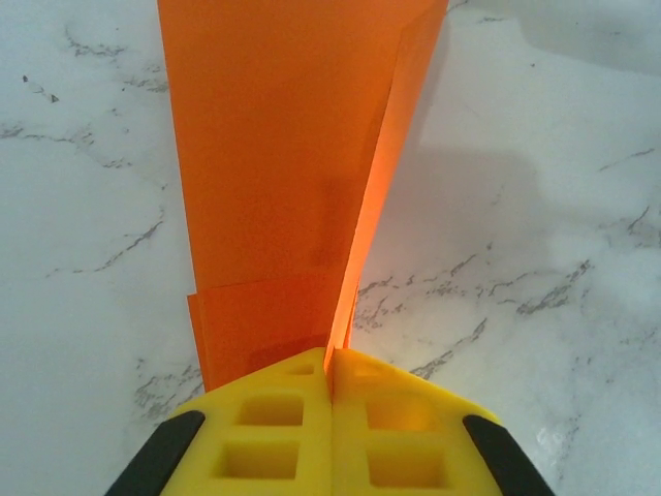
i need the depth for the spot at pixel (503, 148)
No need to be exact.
approximately 0.13 m

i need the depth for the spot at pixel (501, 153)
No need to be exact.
approximately 0.13 m

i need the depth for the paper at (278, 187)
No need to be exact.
approximately 0.11 m

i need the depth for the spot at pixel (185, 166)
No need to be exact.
approximately 0.11 m

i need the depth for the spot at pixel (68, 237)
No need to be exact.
approximately 0.10 m

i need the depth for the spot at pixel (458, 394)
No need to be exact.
approximately 0.10 m

